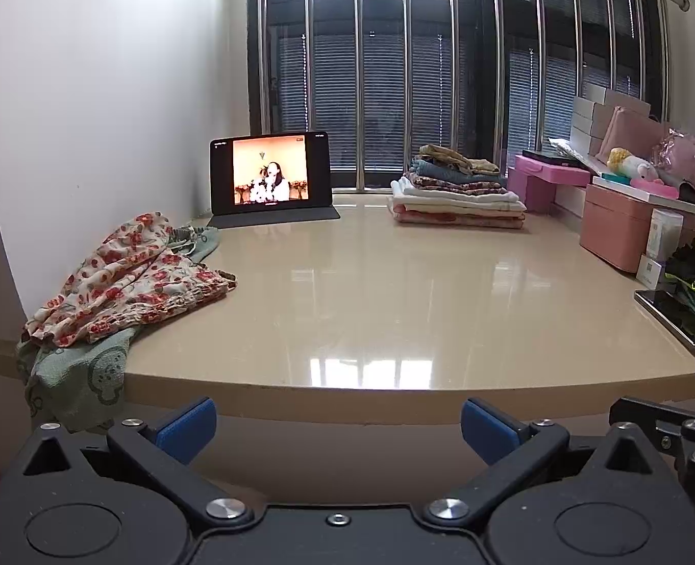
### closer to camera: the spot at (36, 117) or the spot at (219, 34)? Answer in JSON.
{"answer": "spot at (36, 117)"}

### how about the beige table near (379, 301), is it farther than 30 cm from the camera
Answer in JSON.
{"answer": true}

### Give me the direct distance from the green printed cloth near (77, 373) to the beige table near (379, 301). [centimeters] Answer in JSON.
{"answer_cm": 34.8}

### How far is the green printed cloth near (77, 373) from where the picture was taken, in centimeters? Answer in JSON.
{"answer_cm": 29.7}

